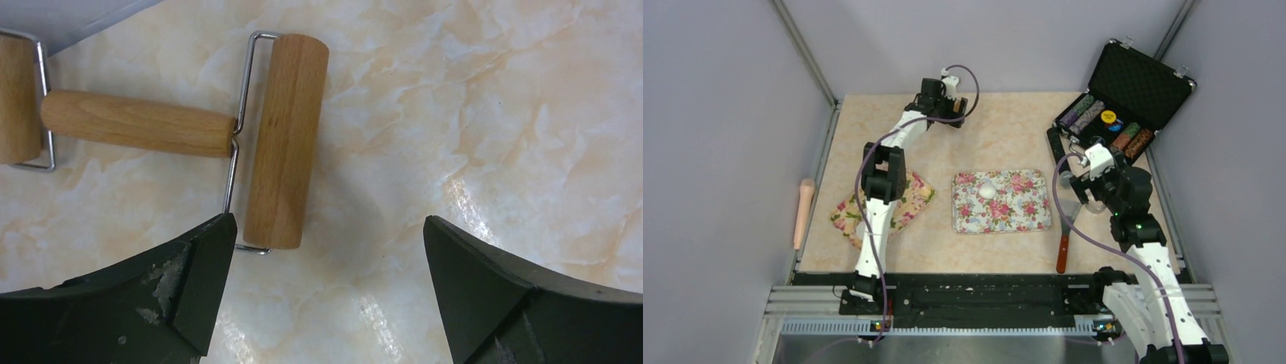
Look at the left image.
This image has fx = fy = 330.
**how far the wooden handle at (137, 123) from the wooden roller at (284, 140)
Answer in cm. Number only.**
7.2

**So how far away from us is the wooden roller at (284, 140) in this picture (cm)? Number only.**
16.1

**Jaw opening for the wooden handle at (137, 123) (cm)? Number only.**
2.4

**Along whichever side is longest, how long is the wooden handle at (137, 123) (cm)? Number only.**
9.2

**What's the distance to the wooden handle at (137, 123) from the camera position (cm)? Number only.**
15.8

